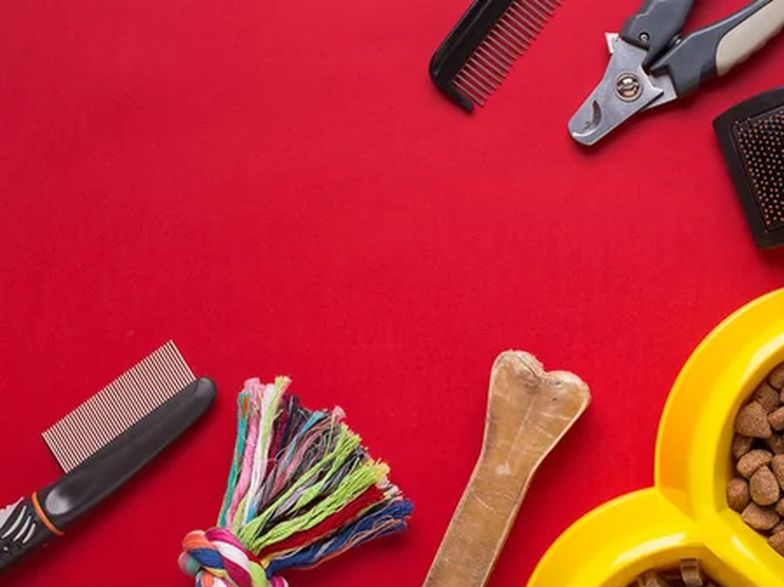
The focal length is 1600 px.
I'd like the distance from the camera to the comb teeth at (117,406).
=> 699mm
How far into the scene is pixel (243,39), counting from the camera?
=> 705mm
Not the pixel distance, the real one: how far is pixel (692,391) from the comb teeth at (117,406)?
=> 251mm
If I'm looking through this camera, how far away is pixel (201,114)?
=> 707mm
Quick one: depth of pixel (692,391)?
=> 683mm
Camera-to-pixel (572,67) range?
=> 703mm
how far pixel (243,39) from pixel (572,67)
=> 146mm
